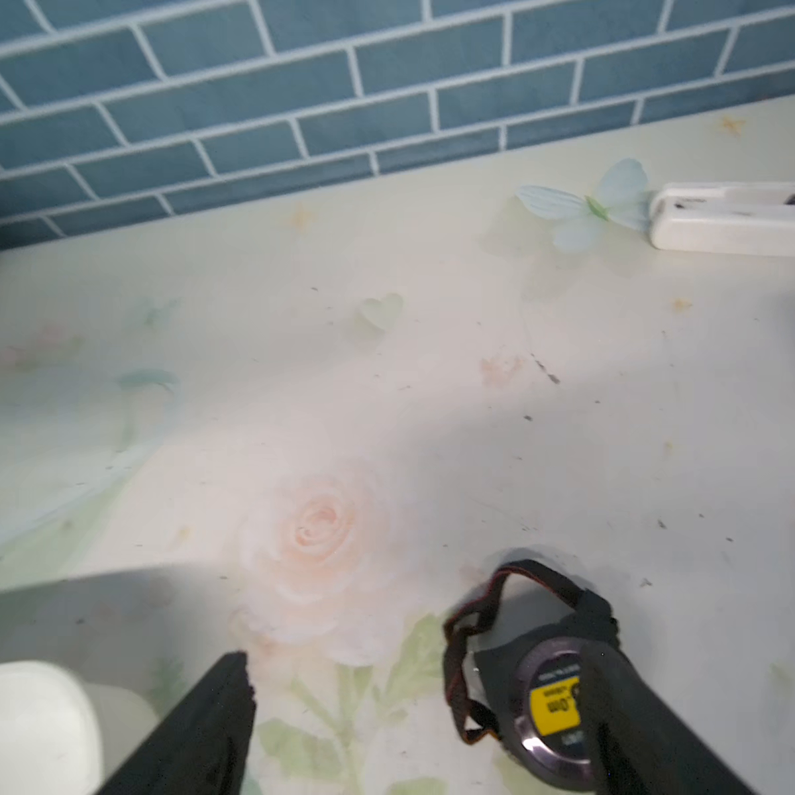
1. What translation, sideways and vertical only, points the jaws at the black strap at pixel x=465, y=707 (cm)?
Right by 2.7 centimeters and down by 11.3 centimeters
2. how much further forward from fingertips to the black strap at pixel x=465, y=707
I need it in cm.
6.3 centimeters
